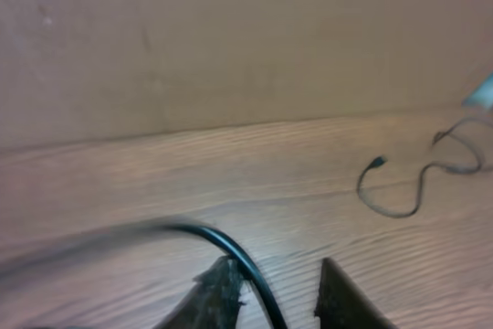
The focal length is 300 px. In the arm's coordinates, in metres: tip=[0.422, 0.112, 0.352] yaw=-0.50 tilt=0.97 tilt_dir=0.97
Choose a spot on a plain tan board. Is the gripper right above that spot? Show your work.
Plain tan board: pixel (154, 67)
Where the gripper would land: (242, 321)
Offset right in the image: about -0.155 m
Offset up in the image: about 0.311 m
Image right, in the arm's axes = (cos(yaw), sin(yaw)) = (cos(-0.50), sin(-0.50)) = (0.878, -0.479)
Image up, in the arm's axes = (-sin(yaw), cos(yaw)) = (0.479, 0.878)
Move = offset right * image right + offset up * image up = -0.155 * (0.878, -0.479) + 0.311 * (0.479, 0.878) = (0.013, 0.347) m
Target = tip + move = (0.422, 0.112) + (0.013, 0.347) = (0.435, 0.459) m
Length of the move = sqrt(0.013^2 + 0.347^2) = 0.347 m
Lined up (within 0.02 m)? 0.347 >= 0.02, so no
